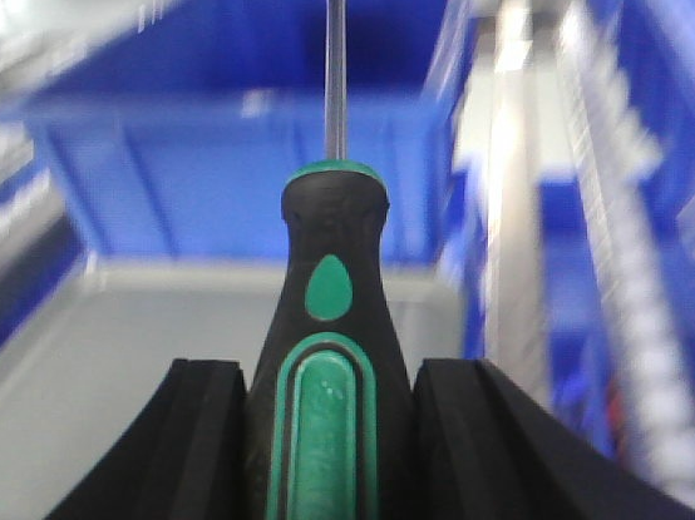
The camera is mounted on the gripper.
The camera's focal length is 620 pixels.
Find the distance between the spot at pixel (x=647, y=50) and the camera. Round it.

The spot at pixel (x=647, y=50) sits about 59 centimeters away.

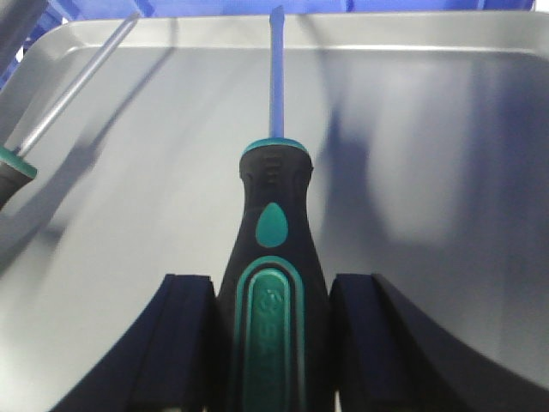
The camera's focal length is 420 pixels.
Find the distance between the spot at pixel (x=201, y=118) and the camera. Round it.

The spot at pixel (x=201, y=118) sits about 25 centimeters away.

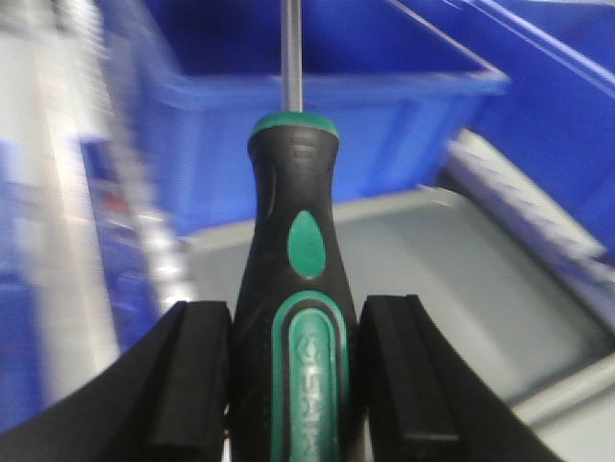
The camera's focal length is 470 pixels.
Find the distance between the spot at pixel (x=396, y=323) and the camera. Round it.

The spot at pixel (x=396, y=323) sits about 10 centimeters away.

